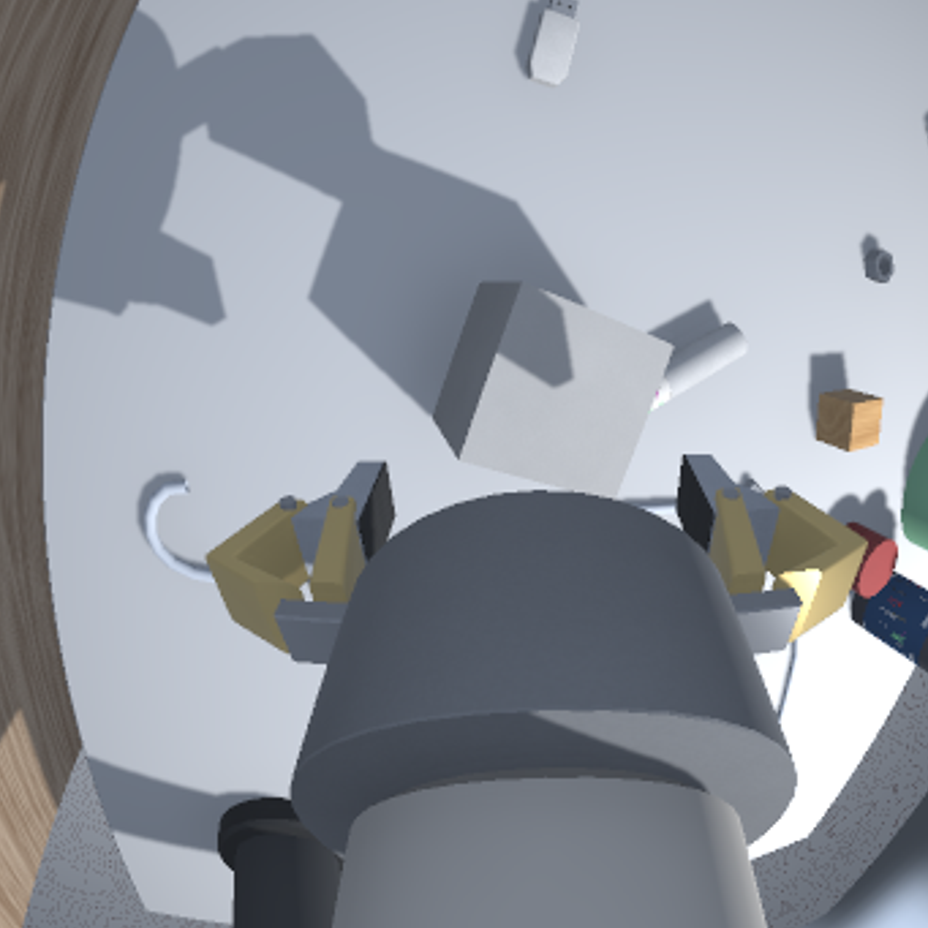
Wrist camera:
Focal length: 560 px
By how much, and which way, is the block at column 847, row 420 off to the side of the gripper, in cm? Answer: Right by 18.1 centimeters.
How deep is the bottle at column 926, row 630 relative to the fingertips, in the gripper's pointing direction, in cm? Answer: 7.0 centimeters.
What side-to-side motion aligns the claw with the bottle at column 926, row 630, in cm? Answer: Right by 27.5 centimeters.
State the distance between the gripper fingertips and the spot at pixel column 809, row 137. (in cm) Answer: 26.1 centimeters.
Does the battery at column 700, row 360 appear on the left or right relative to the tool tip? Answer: Right.
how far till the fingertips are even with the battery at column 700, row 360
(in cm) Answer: 9.9 centimeters.
